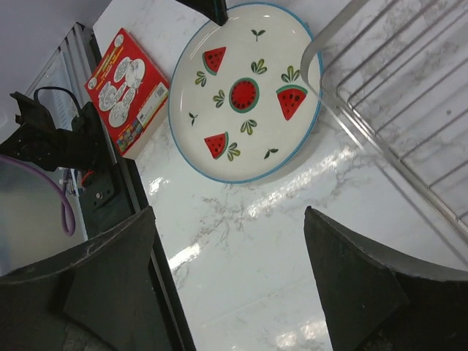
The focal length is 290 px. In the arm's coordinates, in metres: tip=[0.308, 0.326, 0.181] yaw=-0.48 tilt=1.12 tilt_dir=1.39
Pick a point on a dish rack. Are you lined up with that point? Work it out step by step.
Dish rack: pixel (395, 80)
Spot straight below the gripper: (315, 220)
Error right in the image ≈ 0.084 m
Error up in the image ≈ 0.129 m
Image right, in the arm's axes = (cos(yaw), sin(yaw)) = (cos(-0.48), sin(-0.48)) = (0.887, -0.462)
Image up, in the arm's axes = (-sin(yaw), cos(yaw)) = (0.462, 0.887)
Move = error right × image right + error up × image up = 0.084 × (0.887, -0.462) + 0.129 × (0.462, 0.887) = (0.134, 0.076) m
Target = tip + move = (0.308, 0.326) + (0.134, 0.076) = (0.442, 0.402) m
Length of the move = √(0.134² + 0.076²) = 0.154 m
Lined up (within 0.02 m)? 0.154 ≥ 0.02, so no
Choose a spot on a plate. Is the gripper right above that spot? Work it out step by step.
Plate: pixel (244, 110)
Spot straight below the gripper: (315, 220)
Error right in the image ≈ -0.074 m
Error up in the image ≈ 0.132 m
Image right, in the arm's axes = (cos(yaw), sin(yaw)) = (cos(-0.48), sin(-0.48)) = (0.887, -0.462)
Image up, in the arm's axes = (-sin(yaw), cos(yaw)) = (0.462, 0.887)
Move = error right × image right + error up × image up = -0.074 × (0.887, -0.462) + 0.132 × (0.462, 0.887) = (-0.005, 0.151) m
Target = tip + move = (0.308, 0.326) + (-0.005, 0.151) = (0.303, 0.477) m
Length of the move = √((-0.005)² + 0.151²) = 0.151 m
Lined up (within 0.02 m)? 0.151 ≥ 0.02, so no
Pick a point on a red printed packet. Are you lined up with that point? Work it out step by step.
Red printed packet: pixel (127, 88)
Spot straight below the gripper: (315, 220)
Error right in the image ≈ -0.285 m
Error up in the image ≈ 0.214 m
Image right, in the arm's axes = (cos(yaw), sin(yaw)) = (cos(-0.48), sin(-0.48)) = (0.887, -0.462)
Image up, in the arm's axes = (-sin(yaw), cos(yaw)) = (0.462, 0.887)
Move = error right × image right + error up × image up = -0.285 × (0.887, -0.462) + 0.214 × (0.462, 0.887) = (-0.154, 0.321) m
Target = tip + move = (0.308, 0.326) + (-0.154, 0.321) = (0.154, 0.647) m
Length of the move = √((-0.154)² + 0.321²) = 0.356 m
Lined up (within 0.02 m)? 0.356 ≥ 0.02, so no
